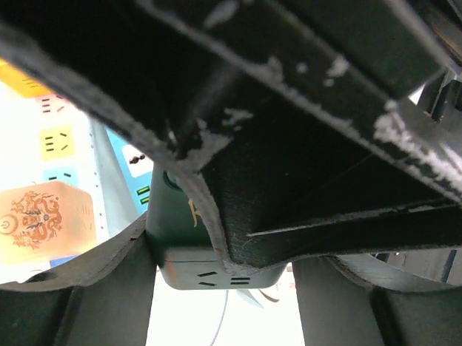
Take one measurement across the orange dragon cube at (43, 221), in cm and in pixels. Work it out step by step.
Physical size ≈ 5.7 cm
Edges: (40, 184), (48, 260)
Size in pixels = √((48 - 40)² + (260 - 184)²) = 76 px
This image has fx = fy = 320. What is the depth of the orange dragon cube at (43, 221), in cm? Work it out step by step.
Depth = focal length × physical size / size in pixels = 320 × 5.7 / 76 = 24.0 cm
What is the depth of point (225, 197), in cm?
6.7
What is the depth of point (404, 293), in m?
0.049
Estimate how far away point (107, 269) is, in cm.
8.0
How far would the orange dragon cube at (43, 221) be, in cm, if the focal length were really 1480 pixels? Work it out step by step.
Depth = focal length × physical size / size in pixels = 1480 × 5.7 / 76 = 111.0 cm
